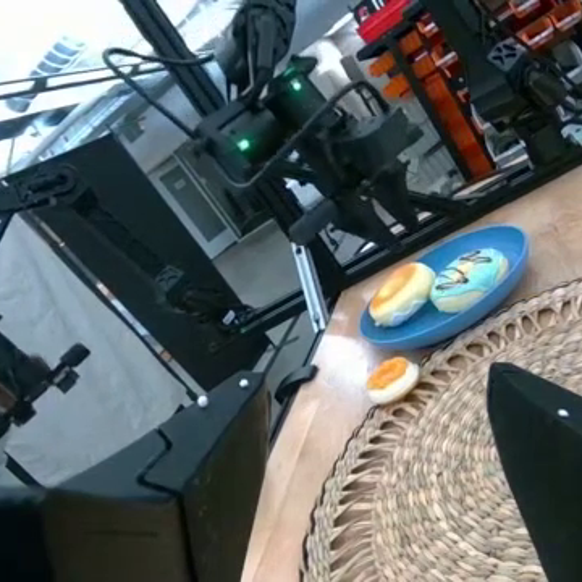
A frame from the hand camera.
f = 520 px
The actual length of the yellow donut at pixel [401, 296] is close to 7.9 centimetres.
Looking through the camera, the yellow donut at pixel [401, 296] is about 54.0 centimetres away.
